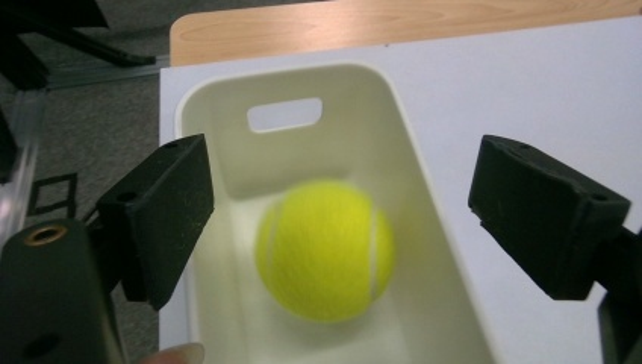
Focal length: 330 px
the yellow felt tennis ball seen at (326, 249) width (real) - 7 cm.
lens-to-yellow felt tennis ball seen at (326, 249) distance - 15 cm.
